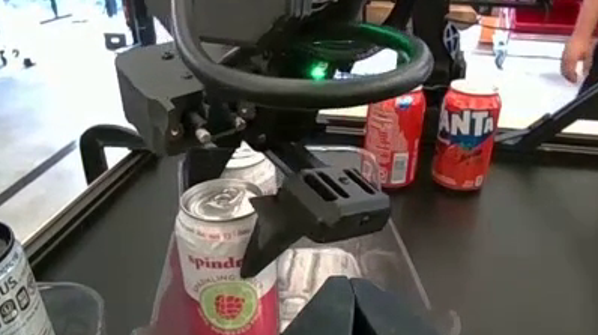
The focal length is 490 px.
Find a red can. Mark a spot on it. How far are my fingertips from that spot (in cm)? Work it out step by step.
Where the fingertips would meet: at (350, 303), depth ≈ 11.0 cm
Red can: at (472, 99), depth ≈ 54.0 cm
Forward = object depth − fingertip depth = 54.0 − 11.0 = 43.0 cm
Right of the fingertips ≈ 17.6 cm
Down from the fingertips ≈ -15.1 cm
Straight-line distance = √(forward² + right² + down²) = √(43.0² + 17.6² + (-15.1)²) = 48.9 cm
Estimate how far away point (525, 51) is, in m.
3.993
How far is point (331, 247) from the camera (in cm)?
49.3
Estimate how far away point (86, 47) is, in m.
4.365
